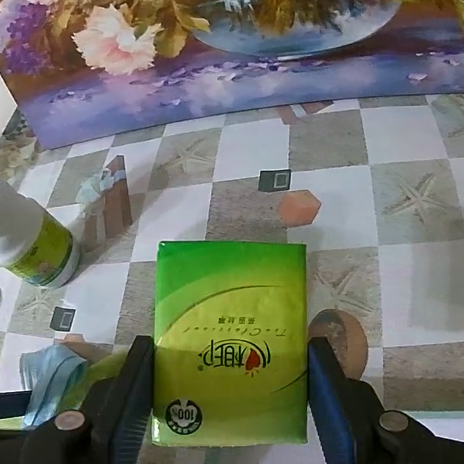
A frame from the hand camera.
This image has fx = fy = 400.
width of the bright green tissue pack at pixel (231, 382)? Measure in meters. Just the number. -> 0.044
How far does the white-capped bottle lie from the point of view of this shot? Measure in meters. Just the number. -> 0.267
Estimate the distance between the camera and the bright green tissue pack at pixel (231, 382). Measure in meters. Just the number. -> 0.109
